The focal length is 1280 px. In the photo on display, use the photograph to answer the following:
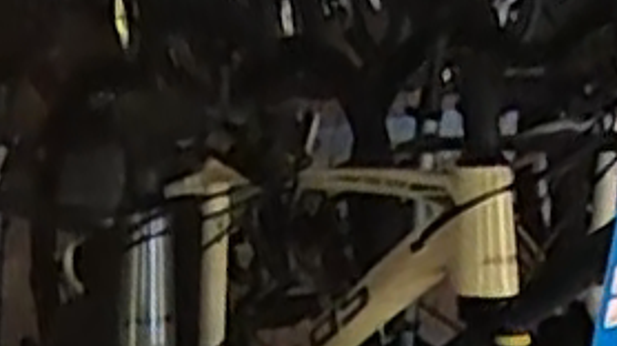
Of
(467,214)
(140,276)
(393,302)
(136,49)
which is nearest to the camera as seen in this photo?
(140,276)

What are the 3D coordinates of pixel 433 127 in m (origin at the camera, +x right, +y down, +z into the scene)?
(0.168, -0.062, 1.745)

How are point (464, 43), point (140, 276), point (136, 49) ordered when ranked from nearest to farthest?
point (140, 276), point (464, 43), point (136, 49)

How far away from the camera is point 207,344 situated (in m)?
1.67

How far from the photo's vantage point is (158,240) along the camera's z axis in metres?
1.04

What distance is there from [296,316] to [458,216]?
684 mm

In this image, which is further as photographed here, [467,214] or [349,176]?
[349,176]

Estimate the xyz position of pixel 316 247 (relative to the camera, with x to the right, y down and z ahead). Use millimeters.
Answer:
(12, 121, 2105)

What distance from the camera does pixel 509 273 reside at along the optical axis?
3.860 ft

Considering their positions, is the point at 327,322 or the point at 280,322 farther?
the point at 280,322

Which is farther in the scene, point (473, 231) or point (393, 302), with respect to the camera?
point (393, 302)

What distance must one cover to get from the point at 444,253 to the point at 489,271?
68mm

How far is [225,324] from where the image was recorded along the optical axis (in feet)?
5.53

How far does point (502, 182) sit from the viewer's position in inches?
46.30

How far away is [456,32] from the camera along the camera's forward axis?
171.4 cm

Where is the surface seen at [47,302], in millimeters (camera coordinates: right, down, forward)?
(-412, 206, 2010)

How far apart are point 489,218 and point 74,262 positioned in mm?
927

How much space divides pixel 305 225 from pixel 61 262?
414mm

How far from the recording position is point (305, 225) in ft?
6.92

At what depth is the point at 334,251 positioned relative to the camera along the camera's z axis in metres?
2.14

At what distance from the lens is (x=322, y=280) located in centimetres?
217.3

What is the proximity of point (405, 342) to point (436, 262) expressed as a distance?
0.60m

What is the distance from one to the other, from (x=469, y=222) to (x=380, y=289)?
16.7 centimetres
